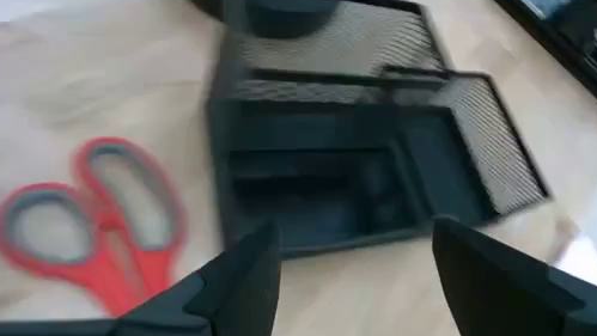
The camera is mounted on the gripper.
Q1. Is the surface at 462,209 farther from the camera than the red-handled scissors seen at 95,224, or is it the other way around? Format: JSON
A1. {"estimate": "surface at 462,209"}

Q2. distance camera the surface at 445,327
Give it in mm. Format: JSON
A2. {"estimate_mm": 234}

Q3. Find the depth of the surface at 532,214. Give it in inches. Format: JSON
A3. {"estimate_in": 12.0}

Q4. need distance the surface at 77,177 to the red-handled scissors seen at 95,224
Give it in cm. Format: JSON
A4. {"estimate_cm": 2.7}

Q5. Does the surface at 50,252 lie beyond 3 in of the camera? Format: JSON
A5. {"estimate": true}

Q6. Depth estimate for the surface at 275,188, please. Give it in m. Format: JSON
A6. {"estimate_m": 0.234}

